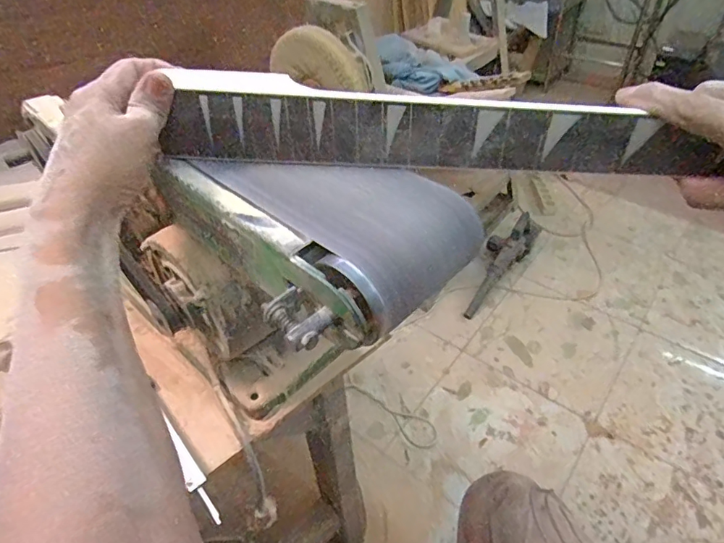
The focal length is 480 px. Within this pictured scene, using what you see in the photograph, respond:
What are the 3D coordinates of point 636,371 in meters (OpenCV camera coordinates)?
(0.777, 0.281, 1.331)

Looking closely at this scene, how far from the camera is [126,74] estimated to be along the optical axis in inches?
13.43

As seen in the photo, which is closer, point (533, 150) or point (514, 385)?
point (533, 150)

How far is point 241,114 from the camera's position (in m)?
0.344

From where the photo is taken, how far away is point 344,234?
0.306m

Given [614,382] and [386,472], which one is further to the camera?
[614,382]

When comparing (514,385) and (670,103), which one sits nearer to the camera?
(670,103)

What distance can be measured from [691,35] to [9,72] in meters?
2.430

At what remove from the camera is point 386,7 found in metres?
1.733

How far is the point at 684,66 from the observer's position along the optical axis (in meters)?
2.083

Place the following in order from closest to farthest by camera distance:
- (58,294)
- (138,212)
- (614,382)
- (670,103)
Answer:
1. (58,294)
2. (670,103)
3. (138,212)
4. (614,382)

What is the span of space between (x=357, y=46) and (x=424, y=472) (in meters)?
1.019

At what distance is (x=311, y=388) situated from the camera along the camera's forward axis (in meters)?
0.534

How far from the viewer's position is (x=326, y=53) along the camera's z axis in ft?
3.138

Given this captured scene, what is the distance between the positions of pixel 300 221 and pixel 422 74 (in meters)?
1.006

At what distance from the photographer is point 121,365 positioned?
25.8cm

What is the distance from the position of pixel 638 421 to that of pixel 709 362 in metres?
0.346

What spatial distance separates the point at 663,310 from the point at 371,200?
1.534 metres

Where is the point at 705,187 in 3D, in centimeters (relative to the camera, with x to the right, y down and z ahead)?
(23.3, -5.7, 31.7)

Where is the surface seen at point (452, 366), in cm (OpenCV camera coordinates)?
(25.9, 27.1, 136.5)

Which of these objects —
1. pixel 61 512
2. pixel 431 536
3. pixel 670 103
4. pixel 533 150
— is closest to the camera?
pixel 61 512

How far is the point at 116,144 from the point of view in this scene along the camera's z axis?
305mm

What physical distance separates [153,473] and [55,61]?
113.5 centimetres
